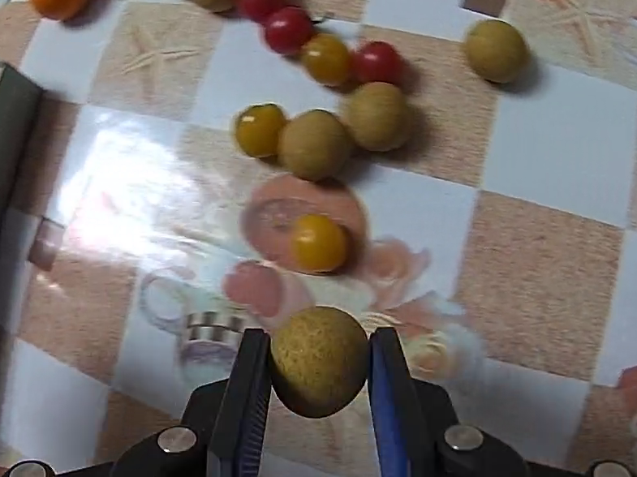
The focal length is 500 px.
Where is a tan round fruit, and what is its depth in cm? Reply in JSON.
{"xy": [321, 345], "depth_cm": 10.6}
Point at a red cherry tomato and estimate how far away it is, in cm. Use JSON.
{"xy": [290, 26], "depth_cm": 20.2}
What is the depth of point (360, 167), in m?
0.205
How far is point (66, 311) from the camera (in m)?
0.221
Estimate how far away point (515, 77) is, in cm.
18.9
